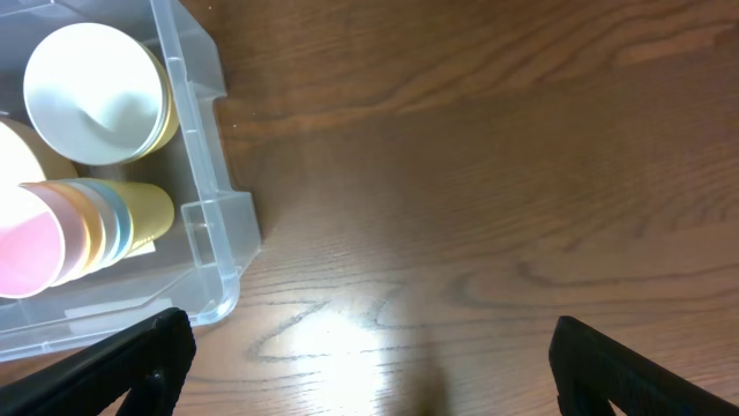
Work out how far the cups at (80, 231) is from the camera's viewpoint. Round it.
Around 0.26 meters

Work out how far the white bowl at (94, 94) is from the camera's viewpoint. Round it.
Around 0.34 meters

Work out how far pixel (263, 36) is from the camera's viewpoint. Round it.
Around 0.38 meters

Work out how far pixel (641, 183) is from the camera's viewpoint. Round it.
Around 0.39 meters

